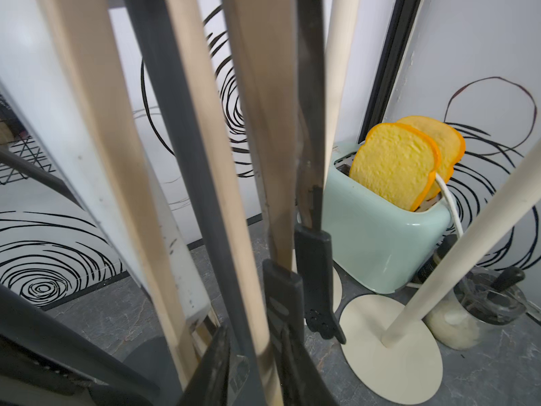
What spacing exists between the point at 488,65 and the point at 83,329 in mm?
772

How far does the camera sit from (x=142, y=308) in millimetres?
389

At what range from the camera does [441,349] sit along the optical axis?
35.5 centimetres

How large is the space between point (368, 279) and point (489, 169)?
0.921ft

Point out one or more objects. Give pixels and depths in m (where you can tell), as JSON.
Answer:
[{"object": "dark pole", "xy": [178, 140]}, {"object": "glass jar", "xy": [473, 316]}, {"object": "mint toaster", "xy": [385, 225], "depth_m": 0.326}]

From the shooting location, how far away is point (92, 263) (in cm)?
42.4

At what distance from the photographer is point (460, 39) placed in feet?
1.31

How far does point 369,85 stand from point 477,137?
21.9cm

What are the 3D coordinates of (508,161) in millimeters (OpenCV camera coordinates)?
(383, -63, 398)

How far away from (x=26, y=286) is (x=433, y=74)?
0.84 m

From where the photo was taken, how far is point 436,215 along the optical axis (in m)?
0.31

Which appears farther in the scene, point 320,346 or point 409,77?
point 409,77

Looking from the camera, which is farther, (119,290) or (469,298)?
(119,290)

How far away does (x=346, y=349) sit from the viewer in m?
0.35

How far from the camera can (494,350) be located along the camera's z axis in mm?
354

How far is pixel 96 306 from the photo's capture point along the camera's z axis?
388 mm

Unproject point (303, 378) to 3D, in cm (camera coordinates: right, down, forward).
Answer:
(0.9, 4.7, 6.5)
